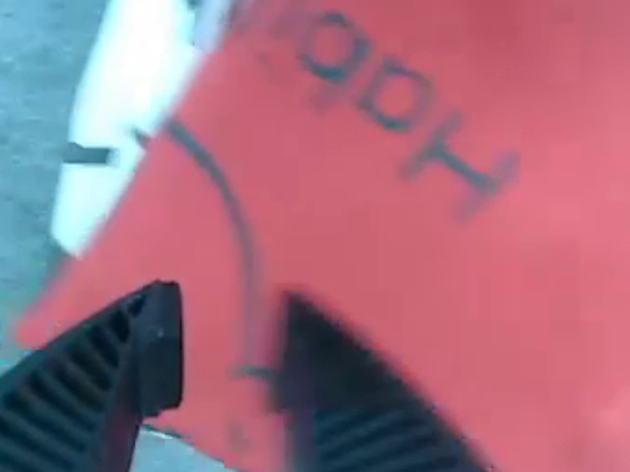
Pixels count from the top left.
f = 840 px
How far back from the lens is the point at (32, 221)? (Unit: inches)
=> 8.3 inches
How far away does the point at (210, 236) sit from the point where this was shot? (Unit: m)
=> 0.176 meters
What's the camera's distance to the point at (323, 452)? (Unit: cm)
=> 9.9 centimeters
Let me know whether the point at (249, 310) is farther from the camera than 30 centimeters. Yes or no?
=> no
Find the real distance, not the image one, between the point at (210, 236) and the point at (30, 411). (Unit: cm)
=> 7.9 centimeters
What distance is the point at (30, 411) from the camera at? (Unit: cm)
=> 10.1 centimeters
